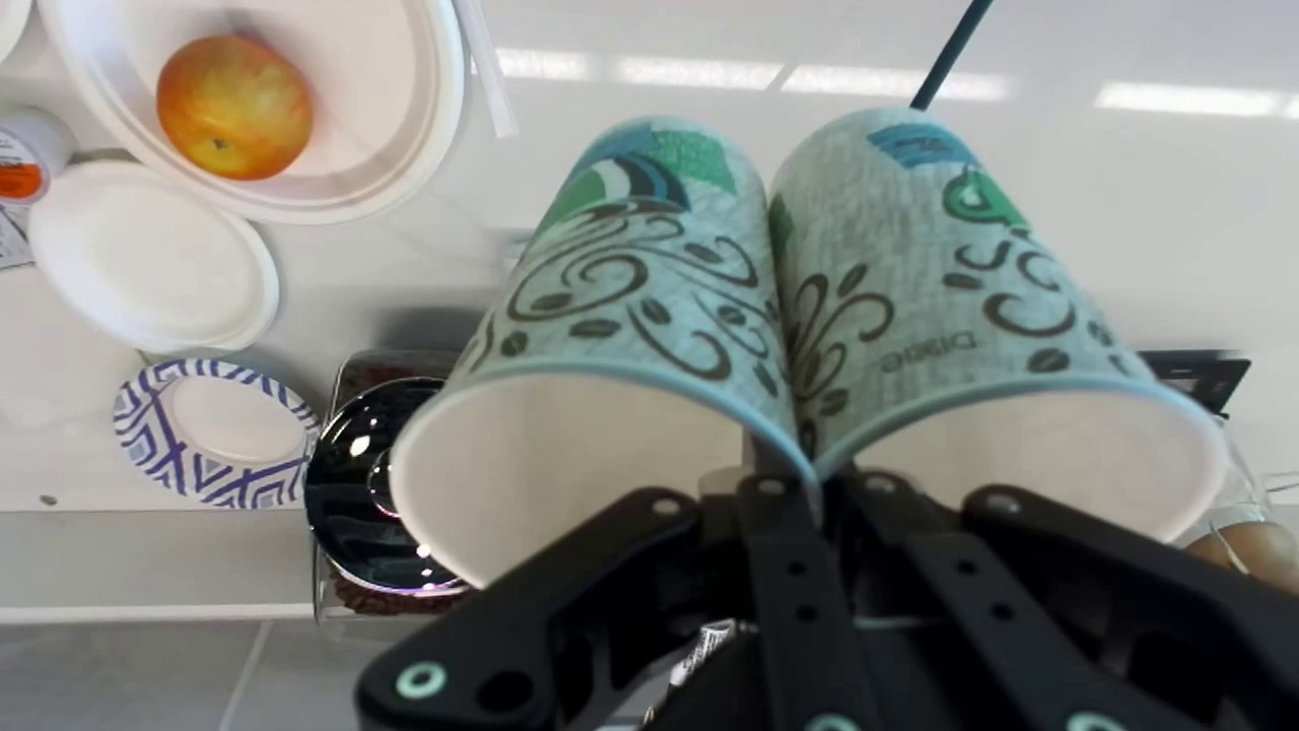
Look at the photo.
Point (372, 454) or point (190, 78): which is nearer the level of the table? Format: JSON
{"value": "point (190, 78)"}
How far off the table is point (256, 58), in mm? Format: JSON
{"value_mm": 31}
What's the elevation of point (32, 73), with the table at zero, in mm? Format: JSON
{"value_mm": 0}
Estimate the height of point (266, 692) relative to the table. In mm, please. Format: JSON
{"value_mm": 168}
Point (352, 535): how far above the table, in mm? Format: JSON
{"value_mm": 171}
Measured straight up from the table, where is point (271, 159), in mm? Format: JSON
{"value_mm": 50}
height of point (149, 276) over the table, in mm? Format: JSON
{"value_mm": 0}
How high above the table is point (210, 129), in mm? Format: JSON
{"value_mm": 60}
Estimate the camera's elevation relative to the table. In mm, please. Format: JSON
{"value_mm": 474}
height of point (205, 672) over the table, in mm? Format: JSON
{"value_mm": 153}
